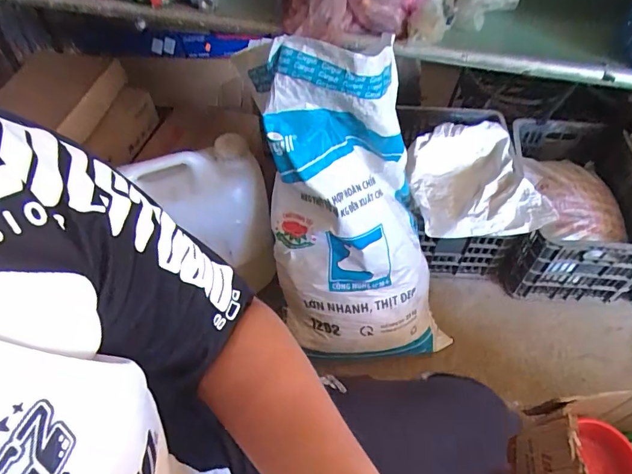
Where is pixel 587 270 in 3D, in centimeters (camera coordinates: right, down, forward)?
(72.0, 8.8, 109.0)

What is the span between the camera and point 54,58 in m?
1.311

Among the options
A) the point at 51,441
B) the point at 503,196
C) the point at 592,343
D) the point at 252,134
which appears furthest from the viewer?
the point at 252,134

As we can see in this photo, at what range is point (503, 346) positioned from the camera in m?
1.150

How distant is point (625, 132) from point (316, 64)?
1.111 metres

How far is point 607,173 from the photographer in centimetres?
131.0

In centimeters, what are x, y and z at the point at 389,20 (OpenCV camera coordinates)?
(13.8, -39.9, 80.5)

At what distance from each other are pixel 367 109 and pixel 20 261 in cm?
57.6

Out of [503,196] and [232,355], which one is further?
[503,196]

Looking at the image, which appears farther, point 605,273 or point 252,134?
point 252,134

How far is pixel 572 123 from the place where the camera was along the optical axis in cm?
127.0

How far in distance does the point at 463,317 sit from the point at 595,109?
72.4 cm

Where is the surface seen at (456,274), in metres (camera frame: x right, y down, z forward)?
(0.425, 0.113, 1.268)

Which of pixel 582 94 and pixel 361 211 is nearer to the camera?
pixel 361 211

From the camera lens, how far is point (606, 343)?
1.133 meters

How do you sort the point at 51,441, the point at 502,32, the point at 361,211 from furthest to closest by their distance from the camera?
1. the point at 502,32
2. the point at 361,211
3. the point at 51,441

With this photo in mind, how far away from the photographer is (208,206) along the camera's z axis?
0.941 metres

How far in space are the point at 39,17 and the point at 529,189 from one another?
1390 mm

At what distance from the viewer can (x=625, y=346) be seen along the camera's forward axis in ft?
3.682

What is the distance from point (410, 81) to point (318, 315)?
41.05 inches

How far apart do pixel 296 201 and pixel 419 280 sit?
331 millimetres

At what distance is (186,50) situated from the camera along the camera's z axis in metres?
1.387

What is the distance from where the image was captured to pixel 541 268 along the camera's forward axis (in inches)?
43.47
